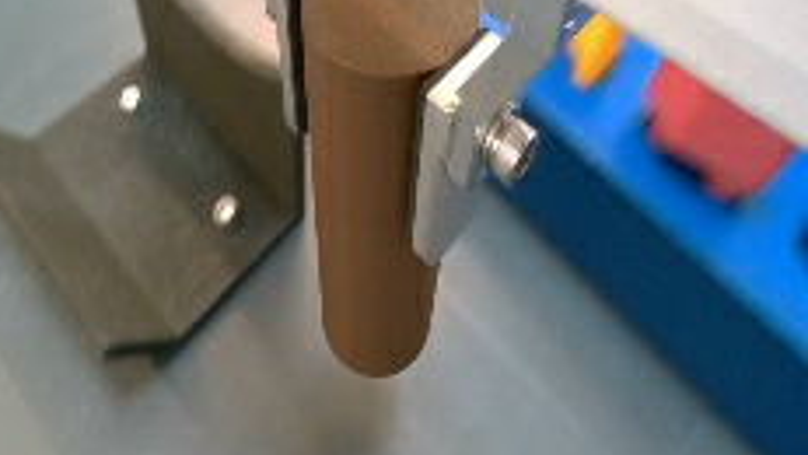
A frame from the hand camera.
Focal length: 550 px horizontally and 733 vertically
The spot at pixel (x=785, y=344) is 46 millimetres above the table.
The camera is 220 millimetres above the table.
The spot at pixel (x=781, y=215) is 49 millimetres above the table.
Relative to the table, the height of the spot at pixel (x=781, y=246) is 50 millimetres.
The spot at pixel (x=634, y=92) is 50 millimetres above the table.
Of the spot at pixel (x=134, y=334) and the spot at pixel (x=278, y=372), the spot at pixel (x=134, y=334) is higher.
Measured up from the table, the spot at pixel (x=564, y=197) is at 26 millimetres.
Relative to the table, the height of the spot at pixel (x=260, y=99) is 49 millimetres.
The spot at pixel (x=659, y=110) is 63 millimetres above the table.
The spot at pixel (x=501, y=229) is 0 millimetres above the table.
